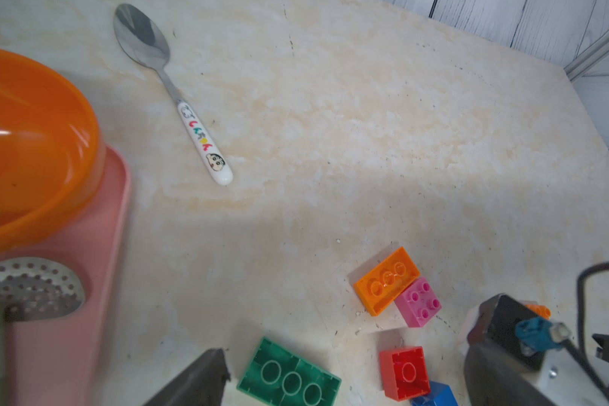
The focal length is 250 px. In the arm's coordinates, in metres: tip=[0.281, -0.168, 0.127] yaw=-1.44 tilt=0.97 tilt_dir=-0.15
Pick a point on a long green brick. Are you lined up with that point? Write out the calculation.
Long green brick: pixel (288, 381)
Spot straight below the gripper: (286, 350)
Error right in the picture ≈ 0.004 m
Error up in the picture ≈ -0.019 m
Picture right, in the arm's axes = (cos(yaw), sin(yaw)) = (cos(-1.44), sin(-1.44)) = (0.130, -0.991)
Picture up, in the arm's axes = (-sin(yaw), cos(yaw)) = (0.991, 0.130)
Move = error right * picture right + error up * picture up = 0.004 * (0.130, -0.991) + (-0.019) * (0.991, 0.130) = (-0.018, -0.006) m
New position = tip + move = (0.281, -0.168) + (-0.018, -0.006) = (0.263, -0.174) m
Length of the move = sqrt((-0.018)^2 + (-0.006)^2) = 0.019 m
Lined up (within 0.02 m)? 0.019 < 0.02, so yes
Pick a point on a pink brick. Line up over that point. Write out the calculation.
Pink brick: pixel (417, 302)
Spot straight below the gripper: (286, 350)
Error right in the picture ≈ 0.116 m
Error up in the picture ≈ 0.035 m
Picture right, in the arm's axes = (cos(yaw), sin(yaw)) = (cos(-1.44), sin(-1.44)) = (0.130, -0.991)
Picture up, in the arm's axes = (-sin(yaw), cos(yaw)) = (0.991, 0.130)
Move = error right * picture right + error up * picture up = 0.116 * (0.130, -0.991) + 0.035 * (0.991, 0.130) = (0.050, -0.110) m
New position = tip + move = (0.281, -0.168) + (0.050, -0.110) = (0.331, -0.278) m
Length of the move = sqrt(0.050^2 + (-0.110)^2) = 0.121 m
Lined up before the move (within 0.02 m)? 0.121 >= 0.02, so no
